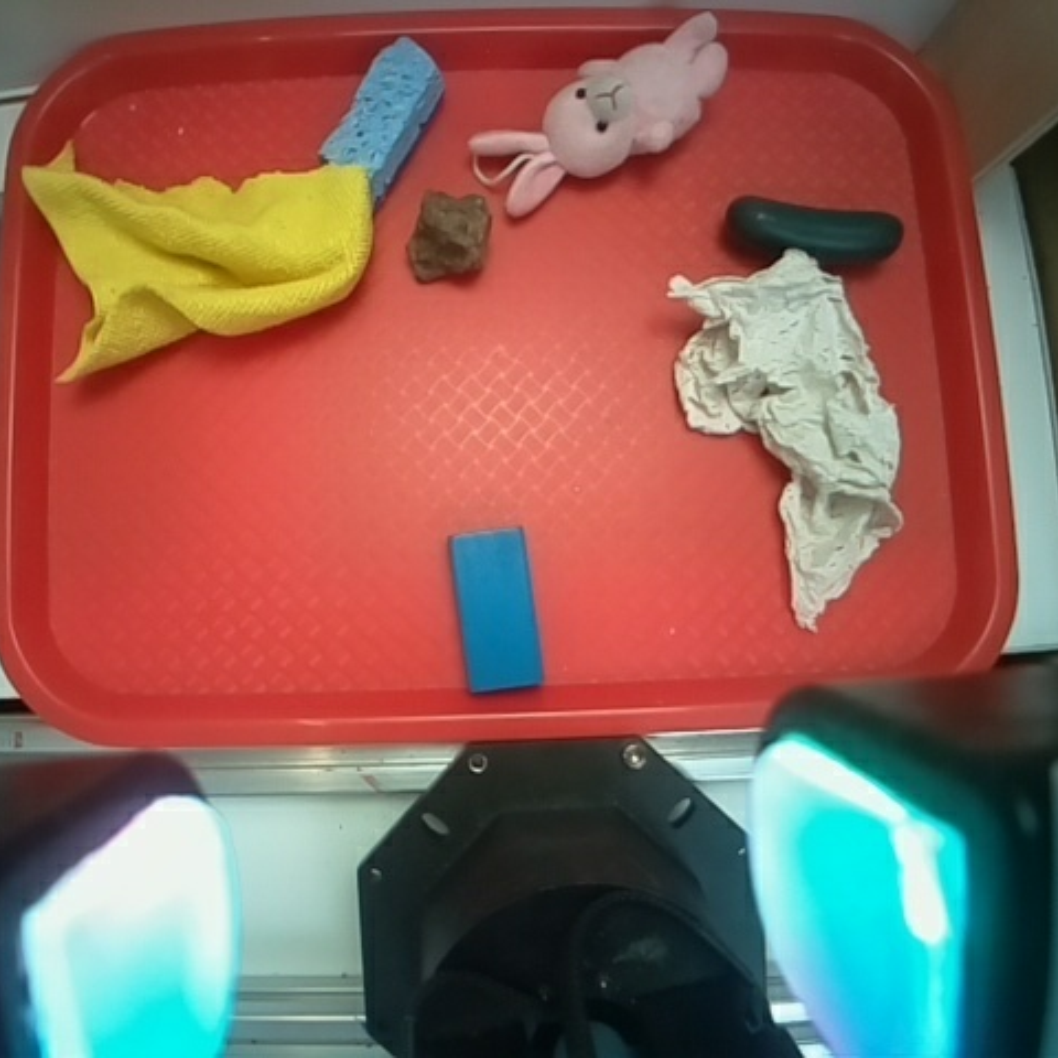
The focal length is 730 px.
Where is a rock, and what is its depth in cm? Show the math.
Position in the image: (450, 236)
Edge pixels: (447, 278), (452, 196)
Apparent size = sqrt((452 - 447)^2 + (278 - 196)^2) = 82 px
Actual size: about 3.1 cm
Depth = focal length * actual size / apparent size = 730 * 3.1 / 82 = 27.6 cm
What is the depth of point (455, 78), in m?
0.30
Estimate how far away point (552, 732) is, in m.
0.27
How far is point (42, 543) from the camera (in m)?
0.28
